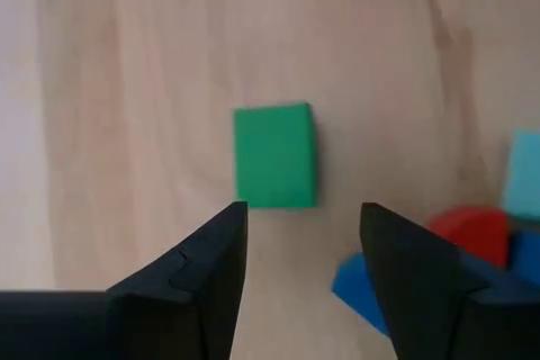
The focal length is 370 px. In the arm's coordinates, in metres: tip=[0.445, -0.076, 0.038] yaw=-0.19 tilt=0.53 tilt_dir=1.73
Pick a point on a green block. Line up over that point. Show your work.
Green block: at (273, 155)
Going straight down, the gripper lands at: (315, 221)
Offset right in the picture: about -0.013 m
Offset up in the picture: about 0.024 m
Picture right, in the arm's axes = (cos(yaw), sin(yaw)) = (cos(-0.19), sin(-0.19)) = (0.982, -0.189)
Picture up, in the arm's axes = (-sin(yaw), cos(yaw)) = (0.189, 0.982)
Move = offset right * picture right + offset up * picture up = -0.013 * (0.982, -0.189) + 0.024 * (0.189, 0.982) = (-0.008, 0.026) m
Goal = tip + move = (0.445, -0.076) + (-0.008, 0.026) = (0.437, -0.050) m
Length of the move = sqrt((-0.008)^2 + 0.026^2) = 0.027 m
Already lined up (within 0.02 m)? 0.027 >= 0.02, so no
